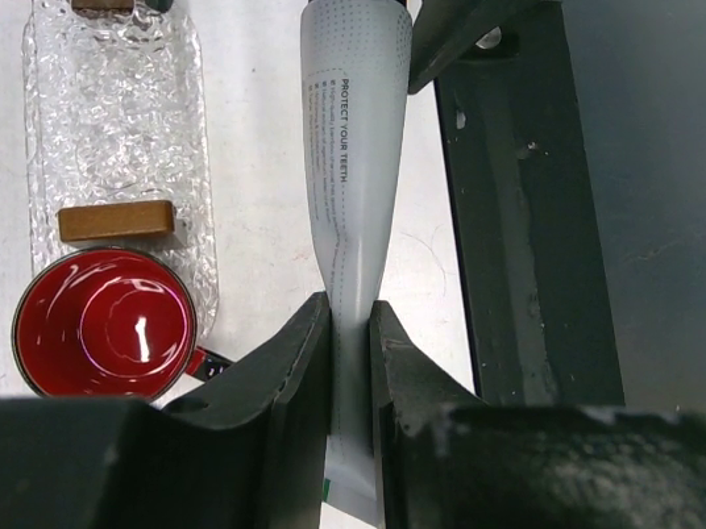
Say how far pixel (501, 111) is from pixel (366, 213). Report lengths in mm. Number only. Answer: 353
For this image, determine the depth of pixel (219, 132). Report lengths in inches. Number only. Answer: 15
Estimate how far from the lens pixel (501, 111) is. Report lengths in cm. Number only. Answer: 44
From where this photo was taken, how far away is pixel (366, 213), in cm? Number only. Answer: 13
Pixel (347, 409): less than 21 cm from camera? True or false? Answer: true
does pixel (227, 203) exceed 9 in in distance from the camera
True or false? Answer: true
